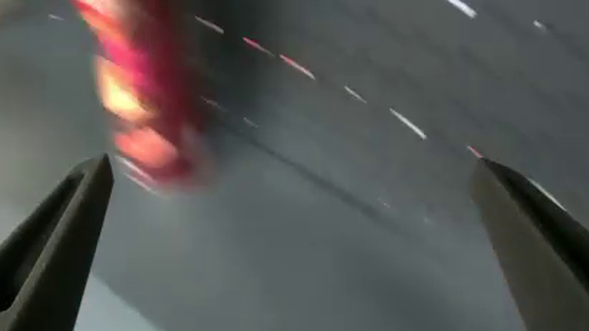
depth separation the surface at x=108, y=250 to the surface at x=10, y=62 (m) ... 0.109
depth separation the surface at x=265, y=9 to the surface at x=161, y=205 (m) ... 0.047
depth separation the surface at x=115, y=325 to the surface at x=389, y=175 (m) ... 0.047
the surface at x=23, y=133 observed depth (m) ... 0.379
